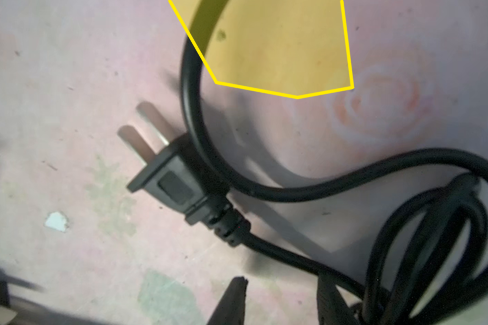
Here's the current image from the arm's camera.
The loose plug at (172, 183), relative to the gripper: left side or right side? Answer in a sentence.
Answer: With the gripper as reference, the loose plug at (172, 183) sits to the left.
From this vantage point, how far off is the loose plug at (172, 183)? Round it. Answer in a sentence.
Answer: Along the camera's viewing axis, the loose plug at (172, 183) is 3 inches out.
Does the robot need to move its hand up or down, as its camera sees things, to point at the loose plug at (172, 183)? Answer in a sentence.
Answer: Pointing the TCP at the loose plug at (172, 183) means moving it in the image up.
